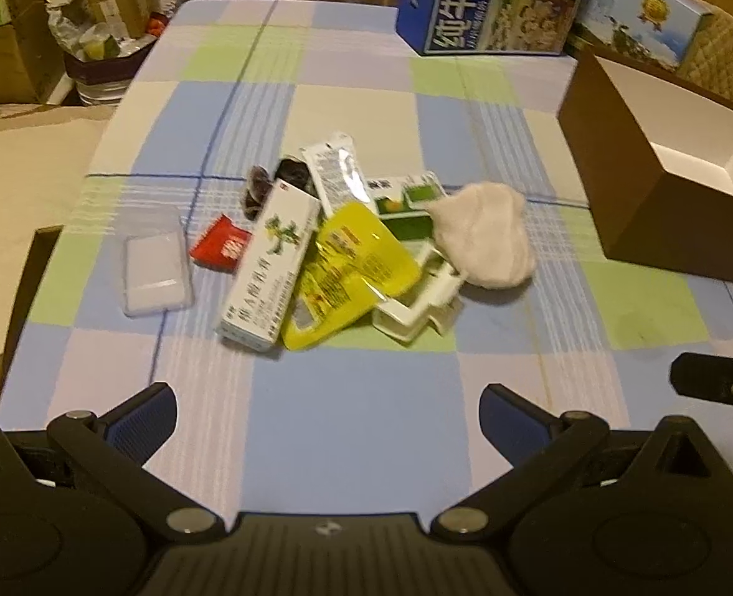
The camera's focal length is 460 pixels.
the point at (409,342) depth = 34.6cm.
range the point at (409,342) to the point at (527,326) = 10.4cm.
the point at (276,12) or the point at (281,85) in front = The point at (281,85).
the point at (341,313) to the point at (281,85) dist = 33.0cm.
depth of the point at (548,109) = 56.6cm.
depth to the point at (80,238) = 35.6cm.
the point at (341,313) camera distance = 33.5cm.
